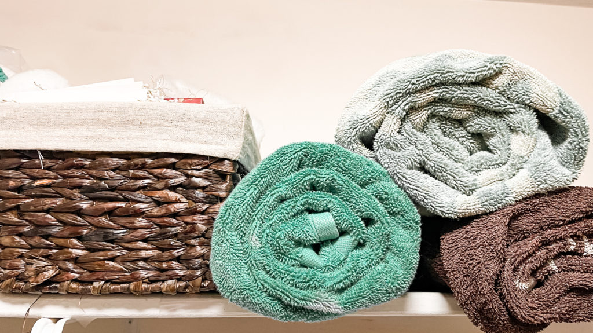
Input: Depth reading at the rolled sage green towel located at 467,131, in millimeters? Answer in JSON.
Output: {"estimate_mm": 304}
